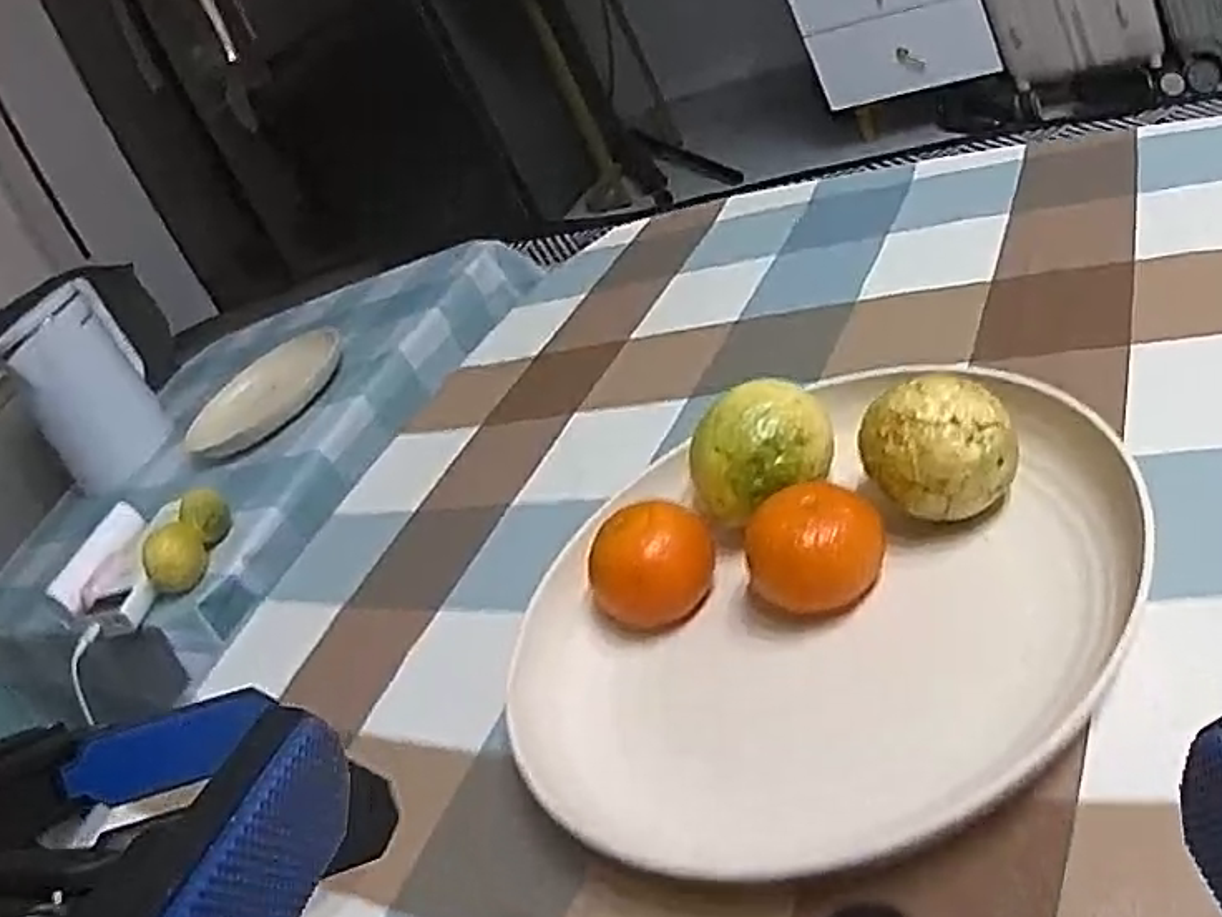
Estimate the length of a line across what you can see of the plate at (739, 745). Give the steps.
Actual span ≈ 19.8 cm
Edges: (524, 776), (1142, 487)
Span in pixels = √((1142 - 524)² + (776 - 487)²) = 682 px
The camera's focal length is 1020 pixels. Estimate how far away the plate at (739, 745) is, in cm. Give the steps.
Distance from the camera = focal length × actual span / span in pixels = 1020 × 19.8 / 682 = 29.6 cm
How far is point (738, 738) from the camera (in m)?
0.29
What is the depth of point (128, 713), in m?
0.83
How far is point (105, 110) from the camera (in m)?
2.85
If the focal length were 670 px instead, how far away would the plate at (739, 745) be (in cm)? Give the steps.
Distance from the camera = focal length × actual span / span in pixels = 670 × 19.8 / 682 = 19.5 cm
